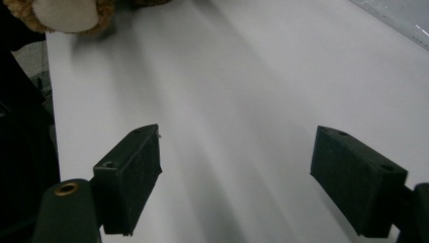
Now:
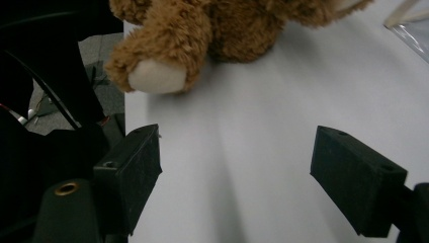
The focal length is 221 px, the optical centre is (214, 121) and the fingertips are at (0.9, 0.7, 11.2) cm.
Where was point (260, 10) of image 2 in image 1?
out of view
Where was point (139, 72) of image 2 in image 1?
[43, 0]
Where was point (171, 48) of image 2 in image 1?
out of view
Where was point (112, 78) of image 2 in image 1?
[15, 11]
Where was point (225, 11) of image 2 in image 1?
out of view
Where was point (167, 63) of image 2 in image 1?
out of view
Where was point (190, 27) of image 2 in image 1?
out of view
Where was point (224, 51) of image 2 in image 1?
out of view
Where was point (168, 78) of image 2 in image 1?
[77, 5]
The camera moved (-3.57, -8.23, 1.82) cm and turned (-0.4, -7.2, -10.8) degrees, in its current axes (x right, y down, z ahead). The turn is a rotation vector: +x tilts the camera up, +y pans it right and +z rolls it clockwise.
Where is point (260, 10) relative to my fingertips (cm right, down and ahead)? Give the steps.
Same point in image 1: out of view, so can't triangulate
Estimated depth ~ 20.6 cm
Right of the camera = (x - centre x) * depth / focal length = (260 - 214) * 20.6 / 221 = 4.3 cm
Down from the camera = (y - centre y) * depth / focal length = (10 - 121) * 20.6 / 221 = -10.3 cm
Offset = (right, down, depth) - fingertips = (4.3, -10.3, 20.6) - (0.9, 0.7, 11.2) = (3.4, -11.0, 9.4) cm
Between the fingers? no
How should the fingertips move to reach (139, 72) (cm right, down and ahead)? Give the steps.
Same point in image 1: (43, 0)
Lens distortion: small
With the camera's turn undone = (43, 0) rotated by (0.4, 7.2, 10.8) degrees = (106, -18)
Parallax in y = -18 - 72 = -90 px
Pixels from centre = -18 - 121 = -139 px
Depth = (focal length * move down - pixels from centre * move ahead) / parallax = (221 * (-8.23) - (-139) * 1.82) / (-90) = (-1818.83 - (-252.98)) / (-90) = -1565.85 / (-90) = 17.4 cm
Right of the camera = (x - centre x) * depth / focal length = (139 - 214) * 17.4 / 221 = -5.9 cm
Down from the camera = (y - centre y) * depth / focal length = (72 - 121) * 17.4 / 221 = -3.9 cm
Offset = (right, down, depth) - fingertips = (-5.9, -3.9, 17.4) - (0.9, 0.7, 11.2) = (-6.8, -4.6, 6.2) cm
Between the fingers? no
